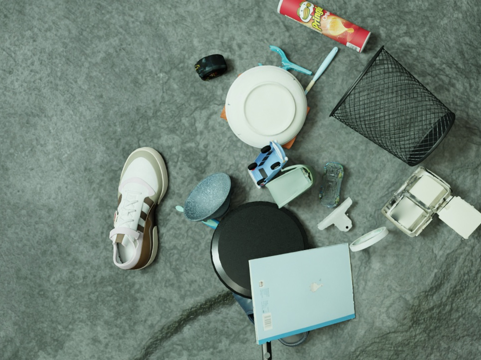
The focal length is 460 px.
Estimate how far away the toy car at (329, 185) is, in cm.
106.7
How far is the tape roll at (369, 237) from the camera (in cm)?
103.3
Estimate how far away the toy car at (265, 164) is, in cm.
103.1
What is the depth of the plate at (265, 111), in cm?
100.1
